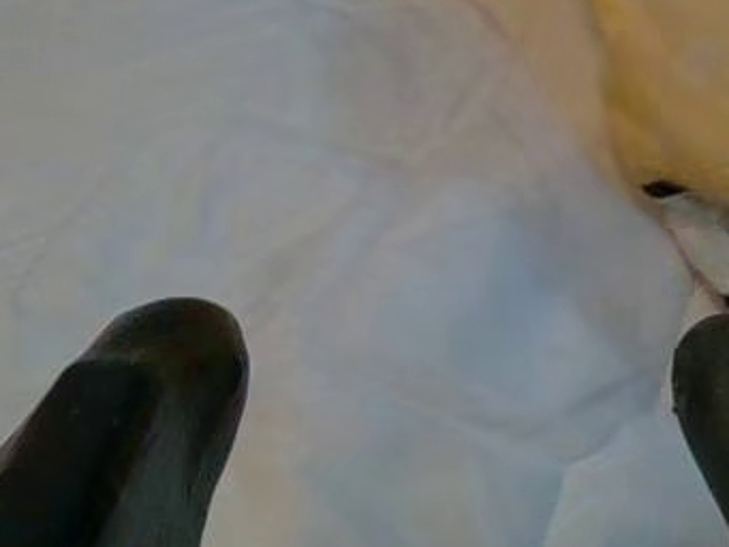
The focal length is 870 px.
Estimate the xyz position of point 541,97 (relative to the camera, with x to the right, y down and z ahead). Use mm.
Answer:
(67, -66, 325)

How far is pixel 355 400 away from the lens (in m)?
0.269

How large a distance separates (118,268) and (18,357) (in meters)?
0.046

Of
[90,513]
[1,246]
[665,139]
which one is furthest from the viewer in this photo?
[1,246]

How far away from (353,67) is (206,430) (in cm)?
28.8

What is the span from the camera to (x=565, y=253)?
28.4 cm

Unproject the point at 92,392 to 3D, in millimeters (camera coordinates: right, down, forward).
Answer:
(-24, 11, 78)

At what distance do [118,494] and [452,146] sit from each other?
267 mm

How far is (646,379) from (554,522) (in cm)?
5.2

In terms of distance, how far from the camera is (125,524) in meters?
0.068

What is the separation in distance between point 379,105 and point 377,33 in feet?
0.154

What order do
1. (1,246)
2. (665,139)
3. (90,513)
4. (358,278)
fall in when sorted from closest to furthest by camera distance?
(90,513), (665,139), (358,278), (1,246)

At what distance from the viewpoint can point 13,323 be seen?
0.315 metres

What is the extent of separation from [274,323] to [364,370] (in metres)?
0.037

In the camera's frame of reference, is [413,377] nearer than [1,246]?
Yes

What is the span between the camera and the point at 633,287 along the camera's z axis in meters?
0.274

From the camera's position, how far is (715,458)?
0.095 meters

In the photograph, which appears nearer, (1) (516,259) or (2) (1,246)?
(1) (516,259)

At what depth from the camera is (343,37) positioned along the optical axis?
1.232ft

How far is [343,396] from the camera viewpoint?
0.271m

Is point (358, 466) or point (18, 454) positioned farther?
point (358, 466)

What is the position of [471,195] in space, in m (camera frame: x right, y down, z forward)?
(0.038, -0.027, 0.304)

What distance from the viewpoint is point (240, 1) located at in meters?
0.409
